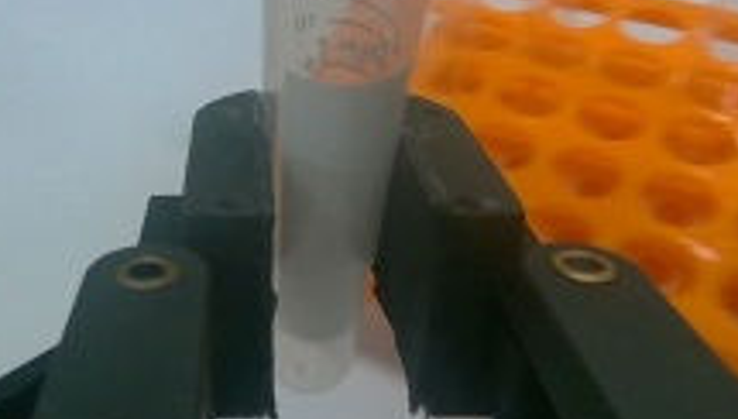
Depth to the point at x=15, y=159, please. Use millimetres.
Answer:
Its depth is about 280 mm.
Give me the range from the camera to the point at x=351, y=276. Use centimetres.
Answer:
It's roughly 10.0 cm from the lens.
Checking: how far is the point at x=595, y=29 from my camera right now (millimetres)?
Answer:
It's 238 mm away.
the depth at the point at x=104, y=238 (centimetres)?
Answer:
Roughly 25.3 cm from the viewpoint.
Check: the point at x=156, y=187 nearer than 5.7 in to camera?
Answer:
no
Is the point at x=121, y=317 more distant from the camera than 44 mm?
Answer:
yes
